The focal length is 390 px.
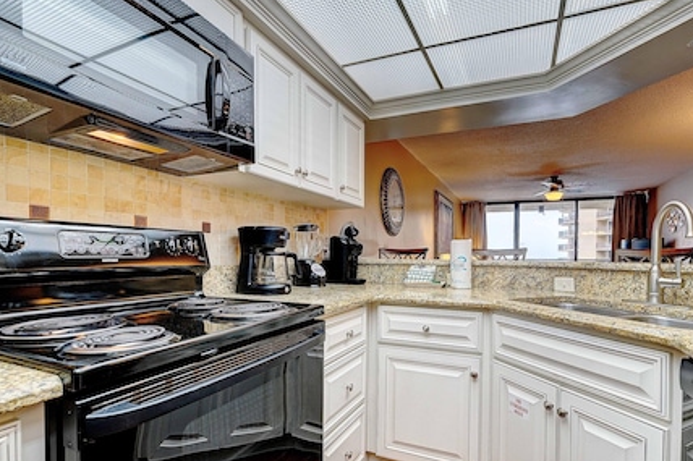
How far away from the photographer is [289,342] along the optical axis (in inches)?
45.1

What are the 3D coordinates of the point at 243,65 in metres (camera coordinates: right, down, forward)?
(-0.36, -0.58, 1.48)

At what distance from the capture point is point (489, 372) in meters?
1.57

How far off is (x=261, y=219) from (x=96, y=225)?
3.21 feet

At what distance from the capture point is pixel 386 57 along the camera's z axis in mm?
2077

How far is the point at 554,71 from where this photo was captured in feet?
7.06

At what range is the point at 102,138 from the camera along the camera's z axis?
125 cm

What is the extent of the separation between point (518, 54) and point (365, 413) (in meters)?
1.96

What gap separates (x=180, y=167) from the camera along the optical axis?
5.22ft

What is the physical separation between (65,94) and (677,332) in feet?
5.35

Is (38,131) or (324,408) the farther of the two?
(324,408)

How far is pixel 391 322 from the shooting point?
1787mm

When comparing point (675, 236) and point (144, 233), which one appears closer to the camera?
point (144, 233)

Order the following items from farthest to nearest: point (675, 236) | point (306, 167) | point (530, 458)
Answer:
point (675, 236)
point (306, 167)
point (530, 458)

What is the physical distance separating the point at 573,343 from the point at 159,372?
1.20 metres

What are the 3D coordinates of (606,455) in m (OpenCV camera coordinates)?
(0.80, 0.69, 1.07)

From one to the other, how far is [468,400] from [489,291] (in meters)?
0.65

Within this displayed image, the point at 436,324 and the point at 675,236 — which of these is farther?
the point at 675,236

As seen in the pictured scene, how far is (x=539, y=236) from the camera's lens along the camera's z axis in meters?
8.62

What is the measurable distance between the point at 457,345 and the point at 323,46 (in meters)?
1.56

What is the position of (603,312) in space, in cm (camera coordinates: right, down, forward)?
(111, 36, 155)

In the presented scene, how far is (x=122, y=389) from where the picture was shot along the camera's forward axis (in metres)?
0.70

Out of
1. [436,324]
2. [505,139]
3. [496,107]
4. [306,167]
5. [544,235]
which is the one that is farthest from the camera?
[544,235]
